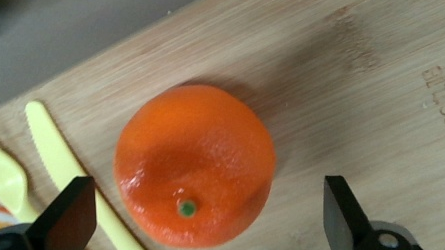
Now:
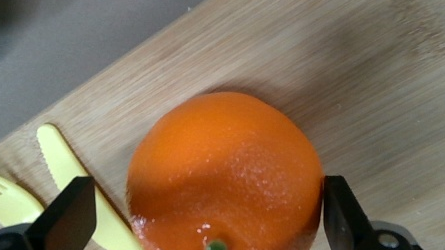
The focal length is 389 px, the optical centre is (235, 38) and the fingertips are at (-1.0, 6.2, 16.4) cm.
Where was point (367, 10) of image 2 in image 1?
[315, 29]
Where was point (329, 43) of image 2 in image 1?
[283, 53]
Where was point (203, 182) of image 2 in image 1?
[180, 156]
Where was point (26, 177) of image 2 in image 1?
[11, 145]
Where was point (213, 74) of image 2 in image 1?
[186, 69]
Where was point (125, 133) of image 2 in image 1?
[105, 113]
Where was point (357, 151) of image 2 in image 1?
[299, 140]
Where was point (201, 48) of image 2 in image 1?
[177, 47]
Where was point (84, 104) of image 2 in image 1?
[70, 86]
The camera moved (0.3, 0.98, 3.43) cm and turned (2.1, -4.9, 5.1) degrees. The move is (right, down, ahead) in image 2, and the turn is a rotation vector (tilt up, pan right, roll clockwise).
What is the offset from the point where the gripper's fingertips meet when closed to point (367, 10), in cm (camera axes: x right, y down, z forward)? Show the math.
Same point in image 1: (315, 29)
Lens distortion: small
Corrected for the turn = (315, 29) rotated by (-2.1, 4.9, -5.1) degrees = (350, 34)
Shift in y = 34 - 10 = 24 px
Pixels from centre = 34 - 38 = -4 px
Depth = (focal length * move down - pixels from centre * move ahead) / shift = (389 * 0.98 - (-4) * 3.43) / 24 = (381.22 - (-13.72)) / 24 = 394.94 / 24 = 16.5 cm
Right of the camera = (x - centre x) * depth / focal length = (367 - 235) * 16.5 / 389 = 5.6 cm
Down from the camera = (y - centre y) * depth / focal length = (10 - 38) * 16.5 / 389 = -1.2 cm
From the fingertips = (right, down, depth) - fingertips = (5.6, -1.2, 16.5) - (-1.0, 6.2, 16.4) = (6.6, -7.4, 0.1) cm
Is that point where the fingertips would close? no
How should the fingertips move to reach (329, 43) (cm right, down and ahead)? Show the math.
Same point in image 1: (283, 53)
Lens distortion: small
Corrected for the turn = (283, 53) rotated by (-2.1, 4.9, -5.1) degrees = (319, 62)
Shift in y = 62 - 43 = 19 px
Pixels from centre = 62 - 38 = 24 px
Depth = (focal length * move down - pixels from centre * move ahead) / shift = (389 * 0.98 - 24 * 3.43) / 19 = (381.22 - 82.32) / 19 = 298.9 / 19 = 15.7 cm
Right of the camera = (x - centre x) * depth / focal length = (329 - 235) * 15.7 / 389 = 3.8 cm
Down from the camera = (y - centre y) * depth / focal length = (43 - 38) * 15.7 / 389 = 0.2 cm
From the fingertips = (right, down, depth) - fingertips = (3.8, 0.2, 15.7) - (-1.0, 6.2, 16.4) = (4.8, -6.0, -0.7) cm
Is that point where the fingertips would close? no
